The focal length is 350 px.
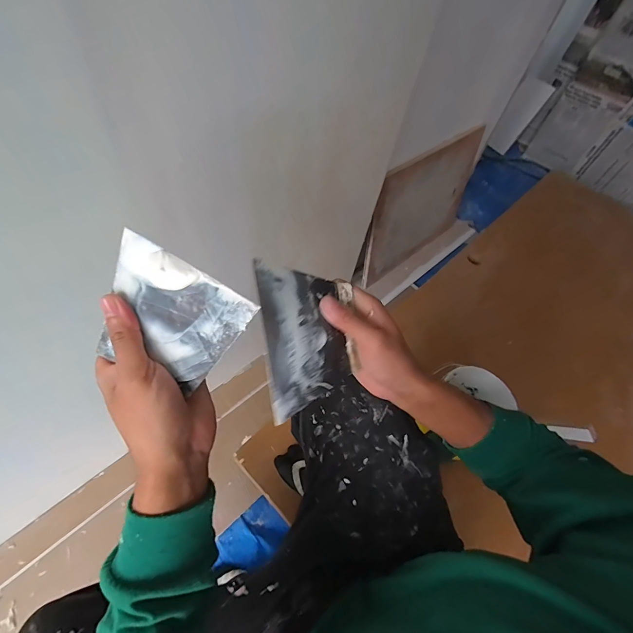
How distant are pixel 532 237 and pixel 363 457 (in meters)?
1.38

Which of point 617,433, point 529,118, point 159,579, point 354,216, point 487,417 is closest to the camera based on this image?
point 159,579

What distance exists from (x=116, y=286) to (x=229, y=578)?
2.427ft

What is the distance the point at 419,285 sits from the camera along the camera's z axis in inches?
51.87

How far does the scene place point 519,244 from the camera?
1.41m

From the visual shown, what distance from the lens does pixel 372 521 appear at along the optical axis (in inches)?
17.47

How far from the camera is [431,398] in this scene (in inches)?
13.80

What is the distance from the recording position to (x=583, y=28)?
1.51 meters

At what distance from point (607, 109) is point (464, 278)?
117.7cm

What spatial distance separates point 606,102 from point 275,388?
212.2 cm

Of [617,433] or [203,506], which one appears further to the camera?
[617,433]

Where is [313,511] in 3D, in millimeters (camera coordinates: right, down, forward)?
(-3, 248, 443)

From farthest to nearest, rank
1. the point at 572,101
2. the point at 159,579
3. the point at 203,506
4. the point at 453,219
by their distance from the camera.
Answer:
the point at 572,101, the point at 453,219, the point at 203,506, the point at 159,579

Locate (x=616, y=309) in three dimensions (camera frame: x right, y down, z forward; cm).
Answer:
(107.8, -2.4, 125.4)

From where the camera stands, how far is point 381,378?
0.34 meters

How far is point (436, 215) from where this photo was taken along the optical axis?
1330mm

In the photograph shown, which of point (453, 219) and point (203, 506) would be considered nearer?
point (203, 506)

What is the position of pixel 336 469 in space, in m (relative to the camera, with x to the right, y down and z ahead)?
(0.025, 0.192, 0.439)

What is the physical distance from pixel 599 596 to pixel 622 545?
0.04 m

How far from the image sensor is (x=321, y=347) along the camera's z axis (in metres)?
0.33

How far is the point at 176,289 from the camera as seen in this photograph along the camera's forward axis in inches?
9.94

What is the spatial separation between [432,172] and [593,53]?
1.10m

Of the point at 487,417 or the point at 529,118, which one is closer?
the point at 487,417
